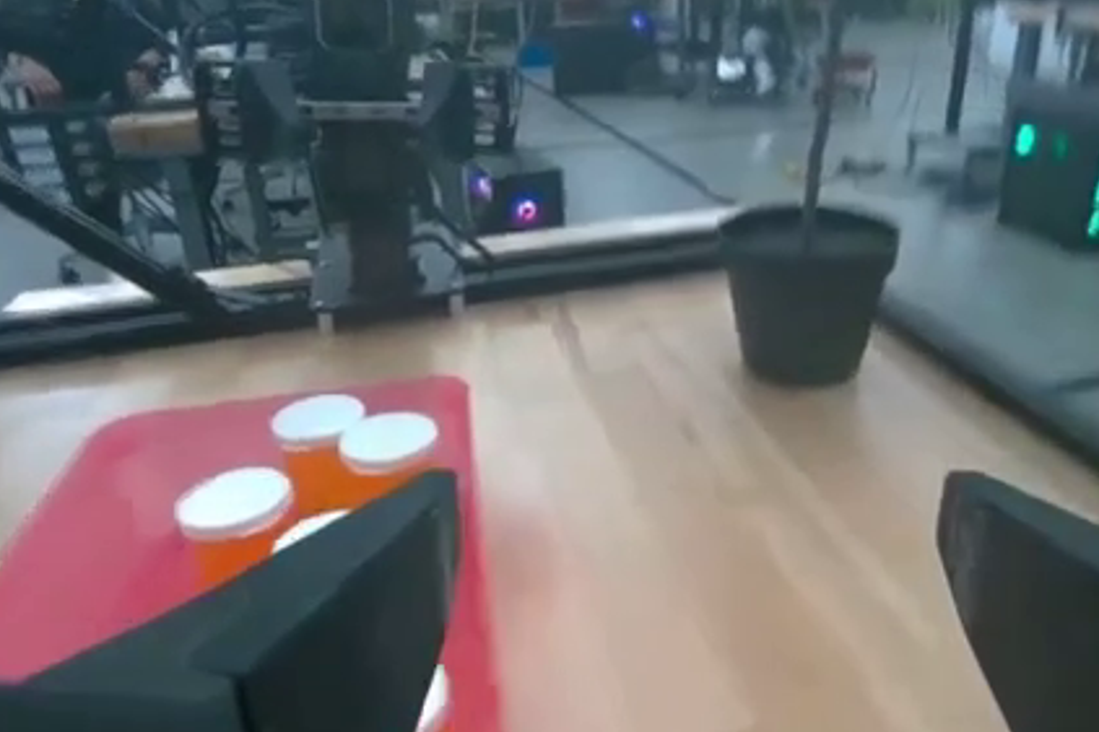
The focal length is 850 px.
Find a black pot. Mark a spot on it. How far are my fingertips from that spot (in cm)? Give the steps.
Where the fingertips would meet: at (711, 525), depth ~ 10.9 cm
Black pot: at (801, 289), depth ~ 52.3 cm
Forward = object depth - fingertip depth = 52.3 - 10.9 = 41.4 cm
Right of the fingertips ~ 9.6 cm
Down from the fingertips ~ -7.6 cm
Distance = sqrt(forward**2 + right**2 + down**2) = sqrt(41.4**2 + 9.6**2 + (-7.6)**2) = 43.2 cm
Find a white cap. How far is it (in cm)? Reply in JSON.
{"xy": [235, 504], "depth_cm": 35.0}
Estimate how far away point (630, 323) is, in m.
0.69
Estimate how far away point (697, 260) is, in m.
0.78
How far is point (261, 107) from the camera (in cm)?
48.5
